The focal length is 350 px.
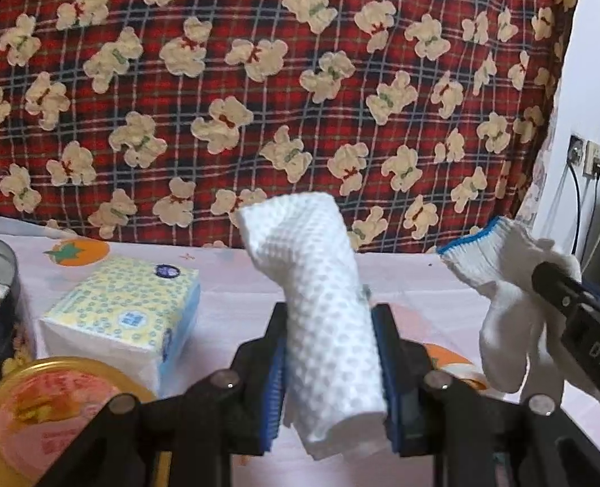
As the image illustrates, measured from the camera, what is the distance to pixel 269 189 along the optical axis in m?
0.474

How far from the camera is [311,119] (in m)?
0.443

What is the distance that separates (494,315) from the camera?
0.576 feet

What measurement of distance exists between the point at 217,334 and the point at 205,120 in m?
0.260

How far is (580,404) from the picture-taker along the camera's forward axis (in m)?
0.222

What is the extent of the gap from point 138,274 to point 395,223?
0.413 m

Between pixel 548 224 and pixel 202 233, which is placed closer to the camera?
pixel 202 233

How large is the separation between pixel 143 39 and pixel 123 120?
0.105 metres

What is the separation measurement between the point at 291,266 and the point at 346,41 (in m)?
0.390

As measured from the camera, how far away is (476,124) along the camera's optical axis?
0.516 metres

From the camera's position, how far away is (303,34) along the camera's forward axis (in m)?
0.385

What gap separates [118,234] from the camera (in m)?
0.446

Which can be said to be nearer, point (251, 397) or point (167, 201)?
point (251, 397)

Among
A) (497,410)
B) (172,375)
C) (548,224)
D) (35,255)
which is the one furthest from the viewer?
(548,224)

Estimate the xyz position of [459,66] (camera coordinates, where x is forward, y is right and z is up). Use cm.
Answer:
(45.4, 24.9, 28.1)

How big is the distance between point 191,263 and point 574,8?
790mm

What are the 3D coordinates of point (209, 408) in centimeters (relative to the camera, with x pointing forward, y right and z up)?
(6.8, -2.0, -3.6)

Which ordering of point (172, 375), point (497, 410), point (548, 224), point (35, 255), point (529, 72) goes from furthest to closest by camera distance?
point (548, 224), point (529, 72), point (35, 255), point (172, 375), point (497, 410)

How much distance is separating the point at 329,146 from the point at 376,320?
0.394 metres

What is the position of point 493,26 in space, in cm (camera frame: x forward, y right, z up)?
(43.9, 32.5, 37.3)

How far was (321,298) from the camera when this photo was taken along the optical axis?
0.108m

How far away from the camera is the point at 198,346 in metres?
0.281
